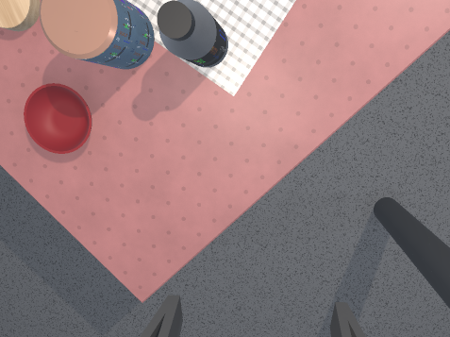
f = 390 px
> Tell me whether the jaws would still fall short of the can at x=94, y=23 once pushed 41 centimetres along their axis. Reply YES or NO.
NO
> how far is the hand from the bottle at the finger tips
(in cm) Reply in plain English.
28.5 centimetres, roughly.
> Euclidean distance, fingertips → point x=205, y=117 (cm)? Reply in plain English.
The gap is 37.9 centimetres.
